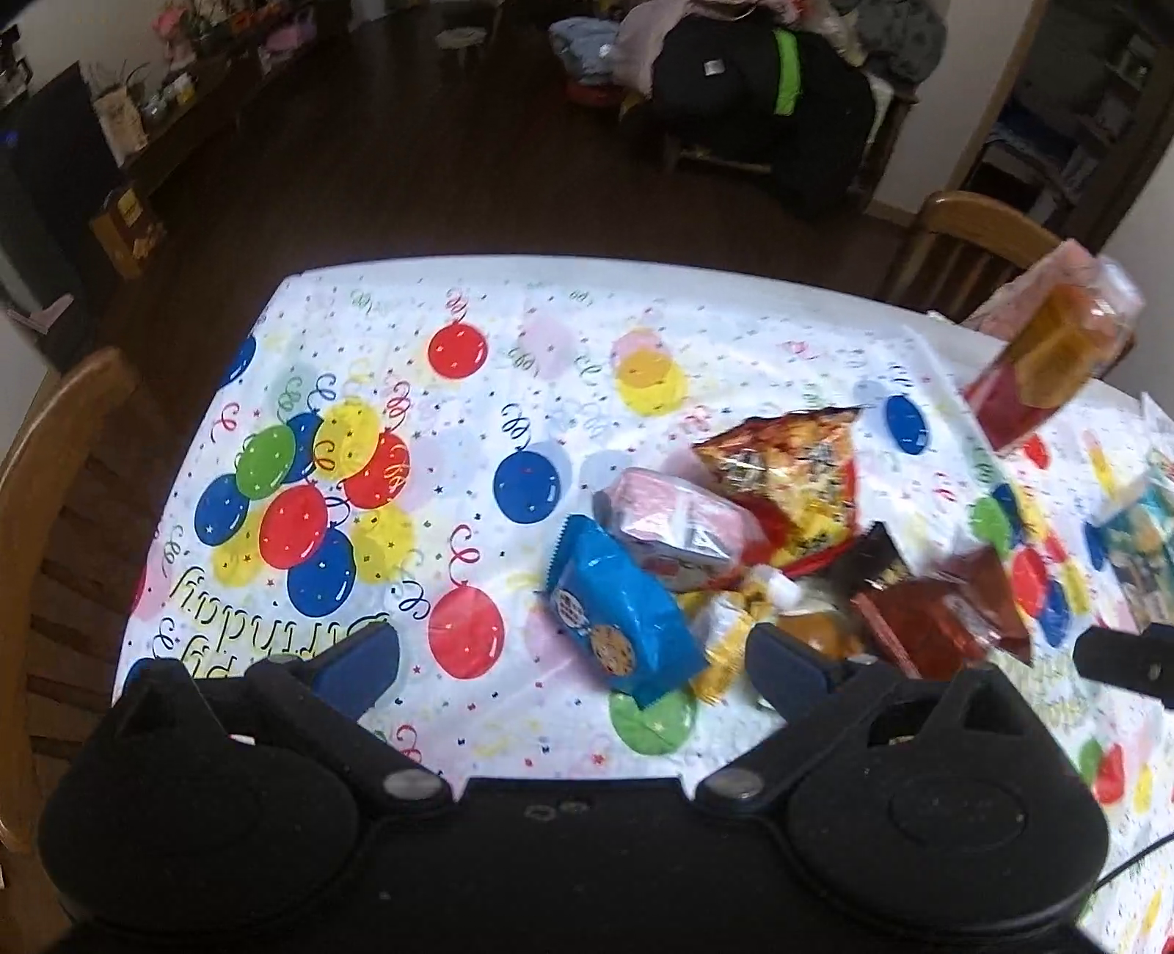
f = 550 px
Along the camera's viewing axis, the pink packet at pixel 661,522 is 23.3 centimetres out.
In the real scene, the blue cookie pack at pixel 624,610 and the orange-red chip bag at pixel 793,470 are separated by 10.9 centimetres, point to point.
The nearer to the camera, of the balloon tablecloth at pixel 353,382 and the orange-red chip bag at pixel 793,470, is the orange-red chip bag.
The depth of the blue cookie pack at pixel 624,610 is 22.8 centimetres.
